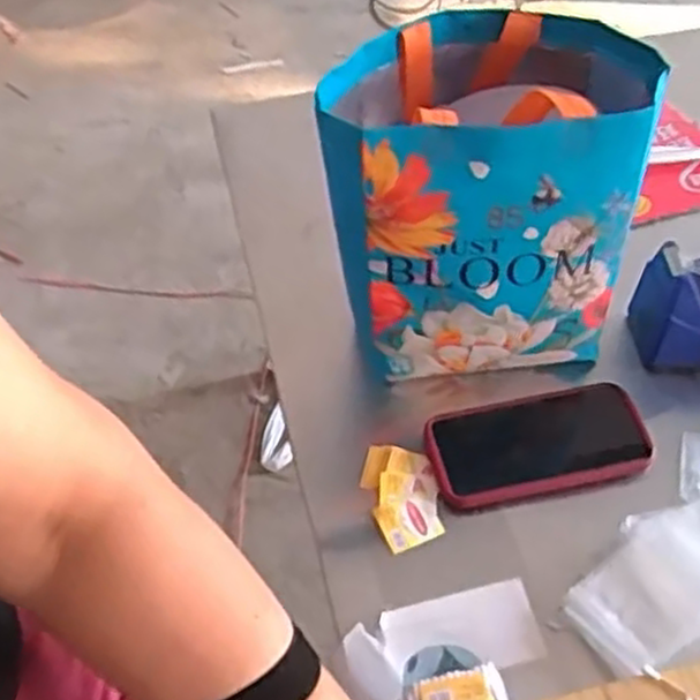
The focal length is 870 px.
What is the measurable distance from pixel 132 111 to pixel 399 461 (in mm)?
1381

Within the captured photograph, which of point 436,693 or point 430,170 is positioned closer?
point 436,693

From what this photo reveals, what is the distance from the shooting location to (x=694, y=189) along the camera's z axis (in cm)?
91.0

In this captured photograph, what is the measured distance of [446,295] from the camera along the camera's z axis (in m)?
0.667

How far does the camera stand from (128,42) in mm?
2048

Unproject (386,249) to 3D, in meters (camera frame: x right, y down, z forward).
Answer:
(0.027, -0.074, 0.639)

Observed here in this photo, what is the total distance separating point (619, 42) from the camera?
0.644m

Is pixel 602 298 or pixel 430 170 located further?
pixel 602 298

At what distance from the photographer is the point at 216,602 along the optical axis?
1.176 ft

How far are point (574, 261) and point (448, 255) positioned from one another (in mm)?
97

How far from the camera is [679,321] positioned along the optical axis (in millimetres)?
707

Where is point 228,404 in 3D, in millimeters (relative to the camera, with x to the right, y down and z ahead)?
(-187, 84, 1344)

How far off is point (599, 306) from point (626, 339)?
93mm

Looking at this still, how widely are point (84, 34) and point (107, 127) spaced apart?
37.9 centimetres

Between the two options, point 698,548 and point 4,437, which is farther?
point 698,548

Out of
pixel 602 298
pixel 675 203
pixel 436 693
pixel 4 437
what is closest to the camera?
pixel 4 437

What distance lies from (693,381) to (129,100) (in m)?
1.471

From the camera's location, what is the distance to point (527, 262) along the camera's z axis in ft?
2.119

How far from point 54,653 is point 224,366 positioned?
968mm

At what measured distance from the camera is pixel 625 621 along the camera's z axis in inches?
22.96

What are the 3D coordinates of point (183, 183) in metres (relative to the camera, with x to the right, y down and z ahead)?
(-0.320, -0.320, 1.674)

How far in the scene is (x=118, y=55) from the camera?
6.620ft

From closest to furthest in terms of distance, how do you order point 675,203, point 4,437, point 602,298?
point 4,437
point 602,298
point 675,203
